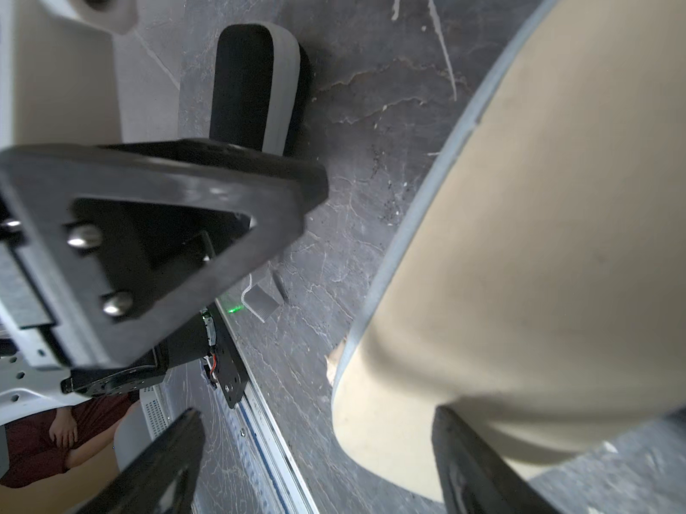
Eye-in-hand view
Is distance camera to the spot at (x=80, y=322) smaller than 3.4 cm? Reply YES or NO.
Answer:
NO.
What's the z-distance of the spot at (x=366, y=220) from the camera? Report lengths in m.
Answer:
0.177 m.
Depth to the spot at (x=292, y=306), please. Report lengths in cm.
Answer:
24.7 cm.
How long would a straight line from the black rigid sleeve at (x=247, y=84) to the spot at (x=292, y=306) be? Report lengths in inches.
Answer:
6.3 in.
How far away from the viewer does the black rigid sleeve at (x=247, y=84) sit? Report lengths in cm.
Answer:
18.5 cm.
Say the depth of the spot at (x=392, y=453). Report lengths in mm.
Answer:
120 mm.
